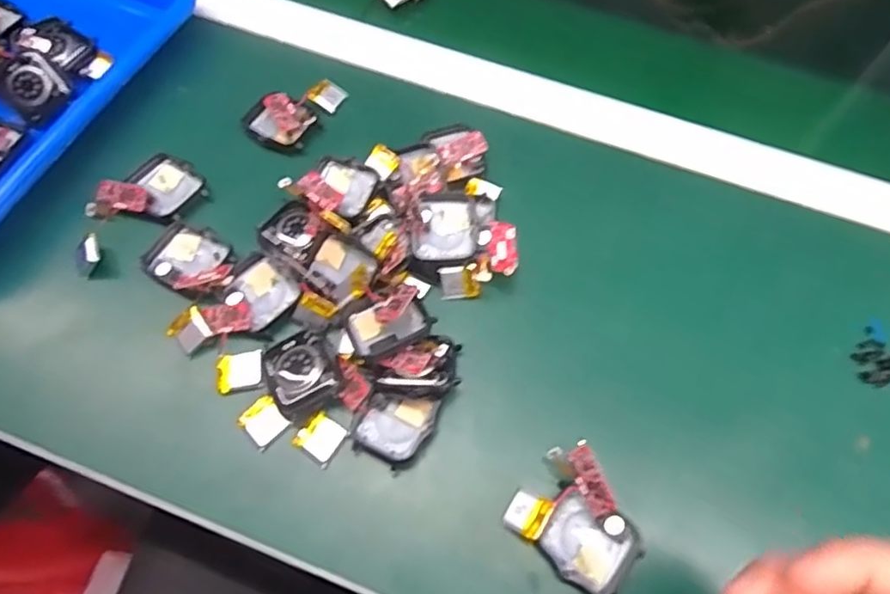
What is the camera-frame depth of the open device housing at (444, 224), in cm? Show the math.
Edges: (444, 194), (444, 263)
Real size across the view ≈ 4.0 cm
Size in the image = 263 − 194 = 69 px
Focal length ≈ 600 px
Distance from the camera = focal length × real size / size in the image = 600 × 4.0 / 69 = 34.8 cm
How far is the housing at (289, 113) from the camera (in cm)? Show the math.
Edges: (326, 79), (263, 145)
Real size across the view ≈ 6.3 cm
Size in the image = √((326 − 263)² + (145 − 79)²) = 91 px
Distance from the camera = focal length × real size / size in the image = 600 × 6.3 / 91 = 41.5 cm
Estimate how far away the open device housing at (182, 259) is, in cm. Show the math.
Edges: (156, 241), (225, 283)
Real size across the view ≈ 4.7 cm
Size in the image = √((225 − 156)² + (283 − 241)²) = 81 px
Distance from the camera = focal length × real size / size in the image = 600 × 4.7 / 81 = 34.8 cm
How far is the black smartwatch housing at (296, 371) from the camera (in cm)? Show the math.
Edges: (281, 341), (318, 409)
Real size across the view ≈ 4.1 cm
Size in the image = √((318 − 281)² + (409 − 341)²) = 77 px
Distance from the camera = focal length × real size / size in the image = 600 × 4.1 / 77 = 31.9 cm
